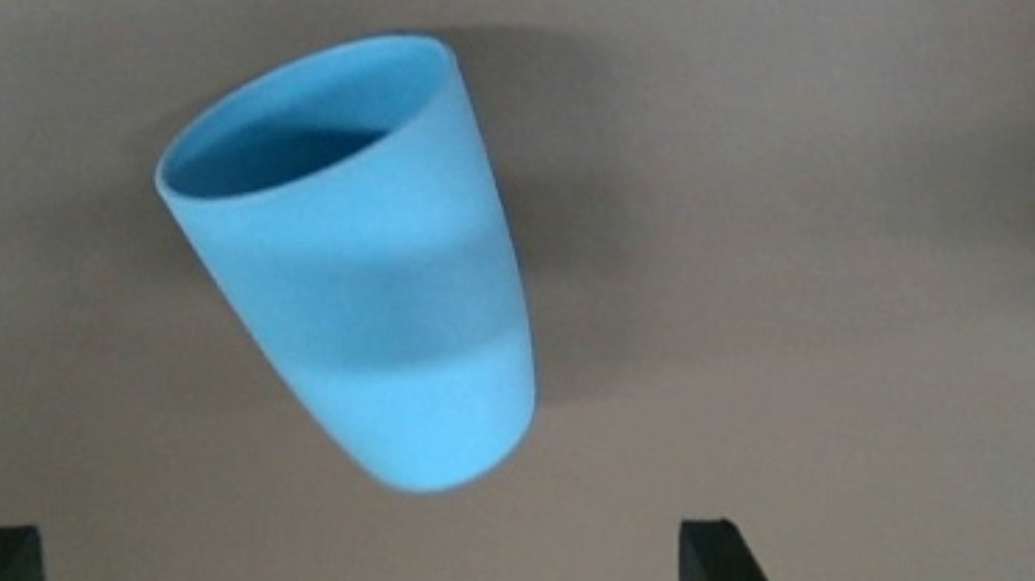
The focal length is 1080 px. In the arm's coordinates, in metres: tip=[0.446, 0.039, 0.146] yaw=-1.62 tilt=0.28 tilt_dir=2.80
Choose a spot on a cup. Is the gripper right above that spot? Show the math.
Cup: pixel (332, 190)
Where the gripper would land: (414, 273)
Gap right in the image: about -0.017 m
Gap up in the image: about 0.022 m
Image right, in the arm's axes = (cos(yaw), sin(yaw)) = (cos(-1.62), sin(-1.62)) = (-0.049, -0.999)
Image up, in the arm's axes = (-sin(yaw), cos(yaw)) = (0.999, -0.049)
Move = gap right * image right + gap up * image up = -0.017 * (-0.049, -0.999) + 0.022 * (0.999, -0.049) = (0.023, 0.016) m
Target = tip + move = (0.446, 0.039) + (0.023, 0.016) = (0.469, 0.055) m
Length of the move = sqrt(0.023^2 + 0.016^2) = 0.028 m
Lined up (within 0.02 m)? 0.028 >= 0.02, so no
